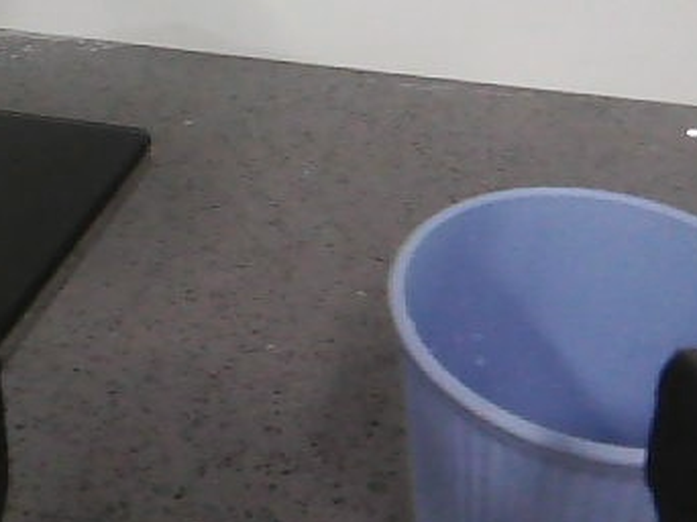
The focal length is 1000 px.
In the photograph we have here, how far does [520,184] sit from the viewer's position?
0.438 meters

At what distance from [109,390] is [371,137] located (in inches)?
7.53

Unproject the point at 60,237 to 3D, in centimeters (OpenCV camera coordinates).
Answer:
(-11.1, -0.9, 38.5)

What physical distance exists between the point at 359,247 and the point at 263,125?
0.104m

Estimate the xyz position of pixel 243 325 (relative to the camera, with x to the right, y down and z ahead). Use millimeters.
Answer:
(-37, 22, 358)

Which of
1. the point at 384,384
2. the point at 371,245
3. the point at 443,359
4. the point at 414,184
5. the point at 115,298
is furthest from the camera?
the point at 414,184

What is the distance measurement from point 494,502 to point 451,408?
0.020 metres

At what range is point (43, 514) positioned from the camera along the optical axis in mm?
290

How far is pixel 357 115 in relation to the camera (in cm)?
48.2

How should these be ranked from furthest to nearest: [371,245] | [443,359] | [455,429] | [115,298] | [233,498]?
[371,245]
[115,298]
[233,498]
[443,359]
[455,429]

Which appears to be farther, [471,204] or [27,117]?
[27,117]

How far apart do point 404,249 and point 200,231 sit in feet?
0.659

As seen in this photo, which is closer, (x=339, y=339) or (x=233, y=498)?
(x=233, y=498)

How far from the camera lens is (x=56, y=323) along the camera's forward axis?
13.97 inches

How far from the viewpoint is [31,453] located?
308mm

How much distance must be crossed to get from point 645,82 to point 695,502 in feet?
1.395

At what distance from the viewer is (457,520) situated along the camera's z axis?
20.3 cm

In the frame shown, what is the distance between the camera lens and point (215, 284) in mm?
376

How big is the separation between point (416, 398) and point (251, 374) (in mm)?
150

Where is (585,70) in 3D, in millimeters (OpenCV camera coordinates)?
(119, -95, 499)

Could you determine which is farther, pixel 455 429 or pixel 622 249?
pixel 622 249

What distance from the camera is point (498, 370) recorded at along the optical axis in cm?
24.5

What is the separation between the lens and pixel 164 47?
0.533 metres
